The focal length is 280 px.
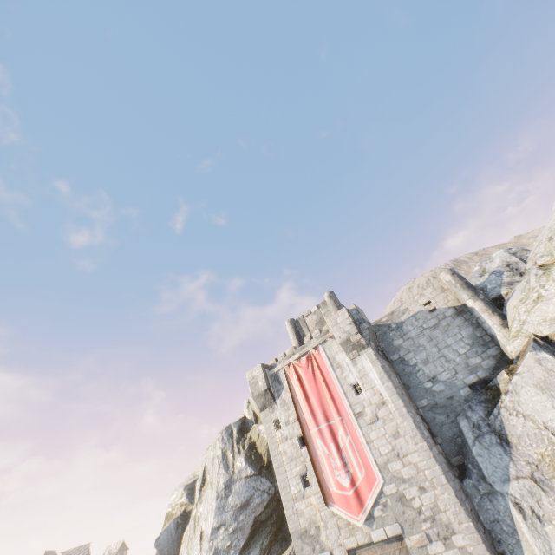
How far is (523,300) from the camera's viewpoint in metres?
14.2

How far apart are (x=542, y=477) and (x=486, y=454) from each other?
219cm

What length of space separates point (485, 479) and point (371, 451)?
194 inches

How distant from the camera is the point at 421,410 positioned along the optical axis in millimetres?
16359

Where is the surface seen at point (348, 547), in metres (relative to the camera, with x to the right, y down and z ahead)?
(3.44, 13.14, 13.50)

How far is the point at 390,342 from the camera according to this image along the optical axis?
18.9 m

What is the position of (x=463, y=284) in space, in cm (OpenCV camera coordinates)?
(1147, 45, 1711)

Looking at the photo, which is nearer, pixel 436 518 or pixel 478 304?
pixel 436 518

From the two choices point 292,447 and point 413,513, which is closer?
point 413,513

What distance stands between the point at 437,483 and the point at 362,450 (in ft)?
11.5

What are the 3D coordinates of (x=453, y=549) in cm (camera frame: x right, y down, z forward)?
(723, 1114, 1138)

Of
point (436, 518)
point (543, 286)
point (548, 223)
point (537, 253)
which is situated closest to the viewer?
point (436, 518)

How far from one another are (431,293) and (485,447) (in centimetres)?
877

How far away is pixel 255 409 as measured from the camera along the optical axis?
2458 cm

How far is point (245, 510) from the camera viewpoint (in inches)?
707

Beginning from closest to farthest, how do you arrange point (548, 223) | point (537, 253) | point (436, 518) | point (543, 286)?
point (436, 518) → point (543, 286) → point (537, 253) → point (548, 223)

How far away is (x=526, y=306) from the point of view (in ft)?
45.6

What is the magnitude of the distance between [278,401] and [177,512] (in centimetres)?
1599

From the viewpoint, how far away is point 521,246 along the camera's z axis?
70188 millimetres

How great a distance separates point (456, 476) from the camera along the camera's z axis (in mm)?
13922

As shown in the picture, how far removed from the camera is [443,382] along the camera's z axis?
1622cm

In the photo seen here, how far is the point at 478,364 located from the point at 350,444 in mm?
8420

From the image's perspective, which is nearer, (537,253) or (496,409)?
(496,409)
